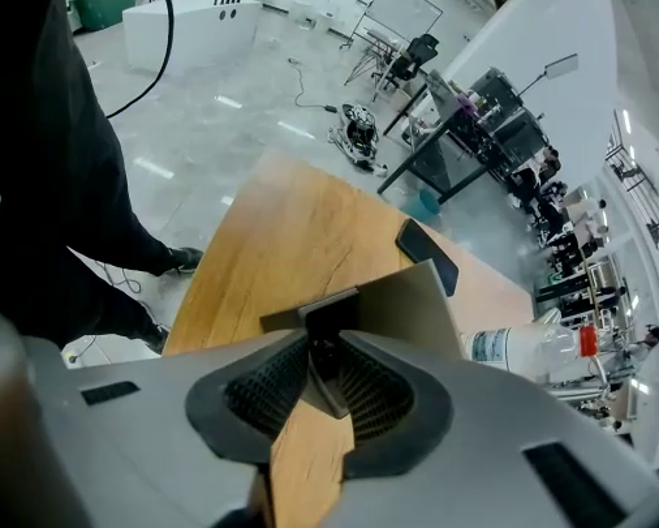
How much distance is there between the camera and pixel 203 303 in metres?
0.191

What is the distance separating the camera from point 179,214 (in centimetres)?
87.8

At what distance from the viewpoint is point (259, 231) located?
0.239 metres

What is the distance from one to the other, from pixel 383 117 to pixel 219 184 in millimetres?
2069

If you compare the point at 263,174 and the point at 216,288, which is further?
the point at 263,174

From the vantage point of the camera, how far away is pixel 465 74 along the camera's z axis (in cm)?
127.0

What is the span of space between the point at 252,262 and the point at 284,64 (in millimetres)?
2749

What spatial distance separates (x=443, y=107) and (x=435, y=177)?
20.56 inches

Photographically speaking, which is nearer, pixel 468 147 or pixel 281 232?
pixel 281 232

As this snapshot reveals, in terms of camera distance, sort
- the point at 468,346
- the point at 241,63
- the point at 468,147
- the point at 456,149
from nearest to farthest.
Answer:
the point at 468,346
the point at 468,147
the point at 241,63
the point at 456,149

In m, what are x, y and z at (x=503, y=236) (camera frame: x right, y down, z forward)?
(2.305, -0.298, 2.090)

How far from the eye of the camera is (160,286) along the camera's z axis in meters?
0.754

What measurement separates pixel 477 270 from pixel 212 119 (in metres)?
1.773

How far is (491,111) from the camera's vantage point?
977 millimetres

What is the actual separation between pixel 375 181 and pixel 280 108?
1063mm

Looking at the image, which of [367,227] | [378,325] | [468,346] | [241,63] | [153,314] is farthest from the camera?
[241,63]

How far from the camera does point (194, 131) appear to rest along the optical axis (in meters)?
1.017

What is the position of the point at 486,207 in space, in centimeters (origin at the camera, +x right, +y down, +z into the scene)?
(206.7, -68.0, 210.6)

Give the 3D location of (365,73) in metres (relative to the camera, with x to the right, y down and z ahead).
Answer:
(0.570, -2.917, 2.196)

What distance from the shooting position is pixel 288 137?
131.4 centimetres

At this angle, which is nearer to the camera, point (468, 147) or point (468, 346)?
point (468, 346)

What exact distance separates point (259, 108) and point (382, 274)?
69.45 inches

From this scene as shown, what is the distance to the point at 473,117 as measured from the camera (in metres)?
0.762
